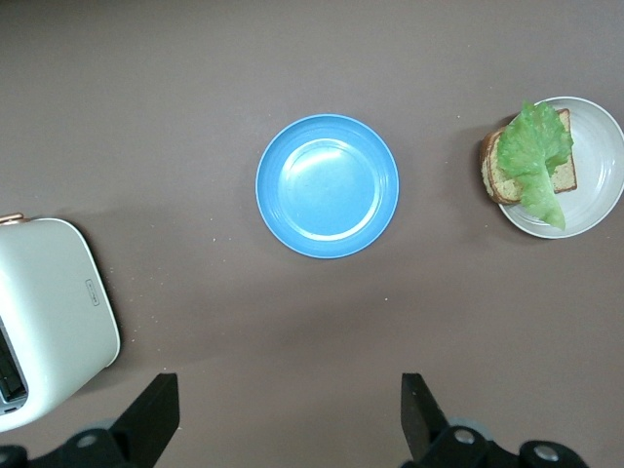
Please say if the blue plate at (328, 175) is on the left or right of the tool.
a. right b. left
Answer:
a
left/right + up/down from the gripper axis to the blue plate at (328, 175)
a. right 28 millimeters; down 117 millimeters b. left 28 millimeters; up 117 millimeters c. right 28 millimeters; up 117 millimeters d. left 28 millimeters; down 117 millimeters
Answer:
c
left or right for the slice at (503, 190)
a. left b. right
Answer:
b
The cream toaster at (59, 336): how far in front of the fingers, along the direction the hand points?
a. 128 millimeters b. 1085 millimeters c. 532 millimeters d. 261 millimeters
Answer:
d
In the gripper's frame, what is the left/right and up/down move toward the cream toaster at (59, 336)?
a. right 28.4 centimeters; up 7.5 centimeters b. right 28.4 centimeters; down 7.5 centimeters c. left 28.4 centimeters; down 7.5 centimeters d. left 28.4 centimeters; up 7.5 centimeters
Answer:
c
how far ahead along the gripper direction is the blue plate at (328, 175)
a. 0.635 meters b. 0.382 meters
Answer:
b
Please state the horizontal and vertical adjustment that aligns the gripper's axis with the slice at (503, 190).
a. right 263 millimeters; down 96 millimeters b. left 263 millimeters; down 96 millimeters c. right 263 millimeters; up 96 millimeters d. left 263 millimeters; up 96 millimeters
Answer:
c
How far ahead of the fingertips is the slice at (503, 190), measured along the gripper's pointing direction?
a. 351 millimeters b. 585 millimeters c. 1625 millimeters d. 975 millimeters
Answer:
a
